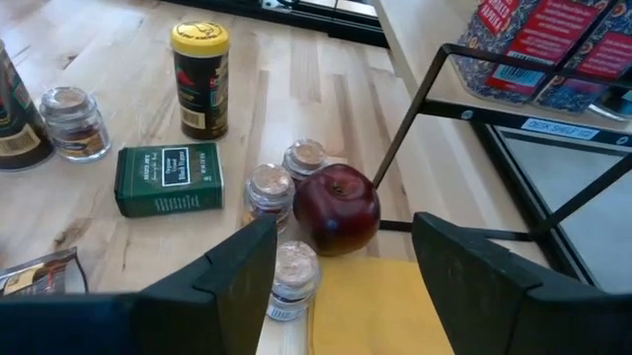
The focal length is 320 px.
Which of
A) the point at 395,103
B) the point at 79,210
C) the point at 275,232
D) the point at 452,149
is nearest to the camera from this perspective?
the point at 275,232

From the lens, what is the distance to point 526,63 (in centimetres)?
19.1

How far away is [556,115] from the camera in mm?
224

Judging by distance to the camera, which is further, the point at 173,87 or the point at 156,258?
the point at 173,87

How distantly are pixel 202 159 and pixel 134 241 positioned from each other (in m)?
0.085

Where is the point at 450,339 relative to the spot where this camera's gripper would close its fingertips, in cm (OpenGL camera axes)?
(2.5, -2.4, 2.6)

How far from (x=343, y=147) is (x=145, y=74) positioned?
25.9cm

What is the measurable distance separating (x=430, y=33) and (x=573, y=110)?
128mm

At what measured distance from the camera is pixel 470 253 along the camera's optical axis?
0.073 metres

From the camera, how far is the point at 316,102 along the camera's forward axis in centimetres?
42.7

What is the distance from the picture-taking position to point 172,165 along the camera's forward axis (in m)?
0.269

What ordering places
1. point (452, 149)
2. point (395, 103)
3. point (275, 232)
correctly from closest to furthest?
1. point (275, 232)
2. point (452, 149)
3. point (395, 103)

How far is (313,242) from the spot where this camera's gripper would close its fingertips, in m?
0.142

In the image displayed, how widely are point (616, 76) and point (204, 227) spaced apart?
0.317 m

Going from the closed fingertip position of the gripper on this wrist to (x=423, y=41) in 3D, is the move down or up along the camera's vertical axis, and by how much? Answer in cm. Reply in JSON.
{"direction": "up", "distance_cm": 13.0}

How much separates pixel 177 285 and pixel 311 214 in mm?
179

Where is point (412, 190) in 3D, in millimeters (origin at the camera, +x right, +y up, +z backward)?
(108, -17, -354)

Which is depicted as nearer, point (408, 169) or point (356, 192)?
point (356, 192)

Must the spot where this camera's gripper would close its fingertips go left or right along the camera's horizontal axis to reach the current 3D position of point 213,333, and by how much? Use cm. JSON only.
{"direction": "left", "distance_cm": 2.9}

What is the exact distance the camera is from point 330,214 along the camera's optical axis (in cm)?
23.0

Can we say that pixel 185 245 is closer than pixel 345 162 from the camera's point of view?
Yes

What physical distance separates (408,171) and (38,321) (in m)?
0.367

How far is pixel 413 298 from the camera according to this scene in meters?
0.262

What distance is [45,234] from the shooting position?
0.240 m

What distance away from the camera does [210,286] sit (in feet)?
0.200

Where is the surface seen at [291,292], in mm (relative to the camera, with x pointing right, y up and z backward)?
(-15, -75, -204)

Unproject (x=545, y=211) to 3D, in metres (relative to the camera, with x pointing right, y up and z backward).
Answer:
(0.249, -0.039, -0.343)
